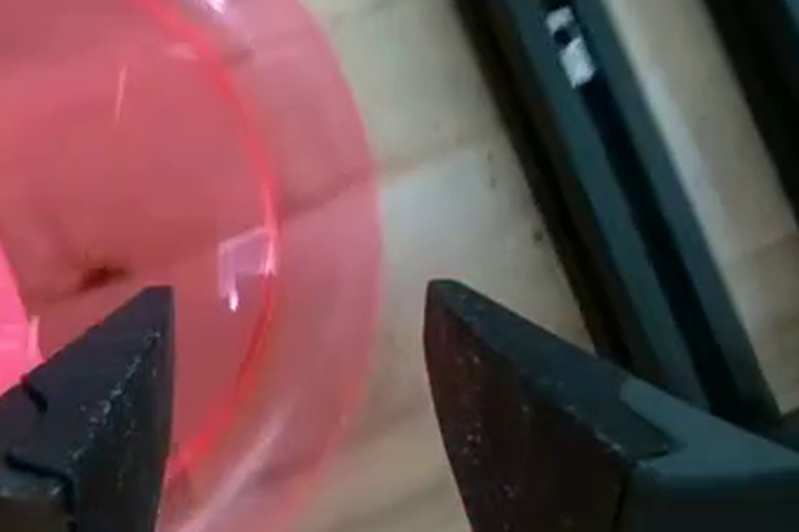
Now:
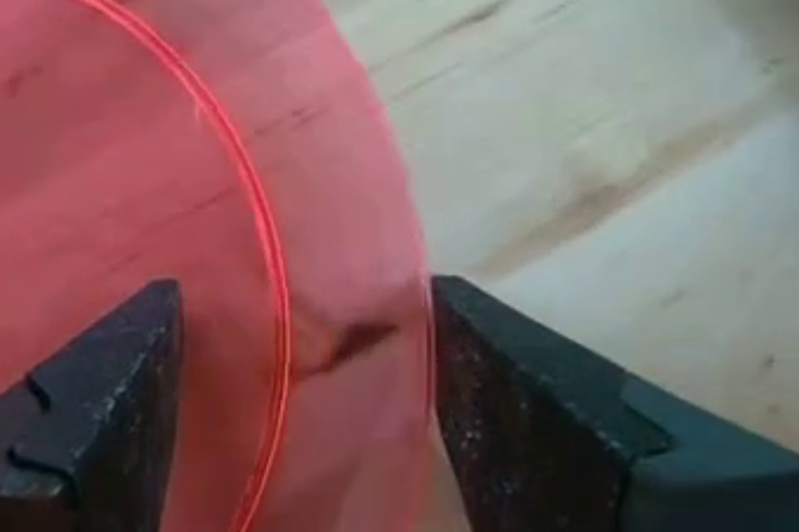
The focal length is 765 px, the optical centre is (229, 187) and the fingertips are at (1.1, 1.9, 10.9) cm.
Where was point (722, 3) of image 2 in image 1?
[408, 77]
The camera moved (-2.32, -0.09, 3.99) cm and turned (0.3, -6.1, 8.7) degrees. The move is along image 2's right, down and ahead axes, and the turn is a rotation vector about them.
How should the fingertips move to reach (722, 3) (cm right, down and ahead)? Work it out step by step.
Same point in image 1: (408, 77)
Lens distortion: small
With the camera's turn undone = (408, 77) rotated by (-0.3, 6.1, -8.7) degrees = (477, 45)
Shift in x = 477 - 722 = -245 px
Pixels from centre = 477 - 229 = 248 px
Depth = (focal length × move right - pixels from centre × move ahead) / shift = (765 × (-2.32) - 248 × 3.99) / (-245) = (-1774.8 - 989.52) / (-245) = -2764.32 / (-245) = 11.3 cm
Right of the camera = (x - centre x) × depth / focal length = (722 - 229) × 11.3 / 765 = 7.3 cm
Down from the camera = (y - centre y) × depth / focal length = (3 - 187) × 11.3 / 765 = -2.7 cm
Offset = (right, down, depth) - fingertips = (7.3, -2.7, 11.3) - (1.1, 1.9, 10.9) = (6.2, -4.6, 0.4) cm
Between the fingers? no
